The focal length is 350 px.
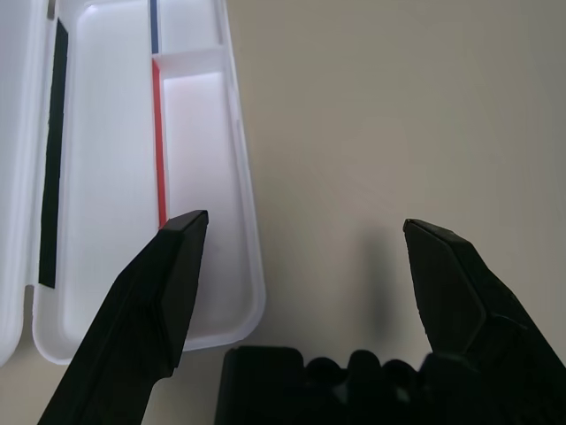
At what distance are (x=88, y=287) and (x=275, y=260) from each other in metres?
0.075

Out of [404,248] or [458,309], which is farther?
[404,248]

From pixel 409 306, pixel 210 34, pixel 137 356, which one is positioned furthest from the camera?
pixel 210 34

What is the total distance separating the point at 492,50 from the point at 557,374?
178 millimetres

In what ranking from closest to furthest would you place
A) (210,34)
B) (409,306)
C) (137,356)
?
(137,356) → (409,306) → (210,34)

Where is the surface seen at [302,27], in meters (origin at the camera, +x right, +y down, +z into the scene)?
(0.011, -0.103, 0.192)

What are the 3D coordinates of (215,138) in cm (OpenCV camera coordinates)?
(-3.1, -3.5, 16.3)

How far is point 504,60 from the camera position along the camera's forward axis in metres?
0.181

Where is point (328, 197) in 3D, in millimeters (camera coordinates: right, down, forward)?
(20, -8, 153)

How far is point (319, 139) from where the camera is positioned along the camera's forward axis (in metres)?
0.163

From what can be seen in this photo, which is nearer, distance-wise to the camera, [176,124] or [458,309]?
[458,309]

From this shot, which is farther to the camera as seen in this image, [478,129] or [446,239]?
[478,129]

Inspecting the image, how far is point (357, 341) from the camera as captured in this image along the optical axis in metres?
0.135

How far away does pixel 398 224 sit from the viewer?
151 mm

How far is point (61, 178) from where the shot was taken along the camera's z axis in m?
0.155

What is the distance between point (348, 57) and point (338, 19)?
1.10 inches

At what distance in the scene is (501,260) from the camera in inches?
5.70

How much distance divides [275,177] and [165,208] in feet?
0.164

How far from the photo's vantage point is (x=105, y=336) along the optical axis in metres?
0.069

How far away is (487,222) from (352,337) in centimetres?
7.8

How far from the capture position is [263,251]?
0.482ft

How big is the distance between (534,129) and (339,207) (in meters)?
0.104

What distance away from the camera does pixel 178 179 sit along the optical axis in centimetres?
15.6
